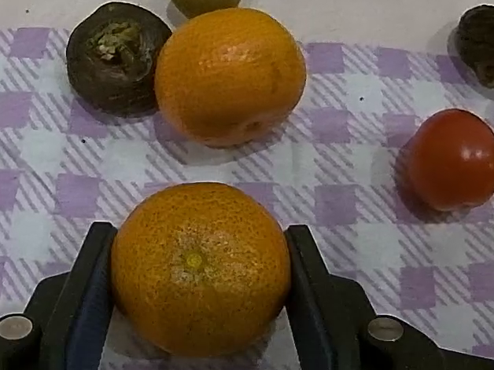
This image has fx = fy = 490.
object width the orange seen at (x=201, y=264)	3.9 cm
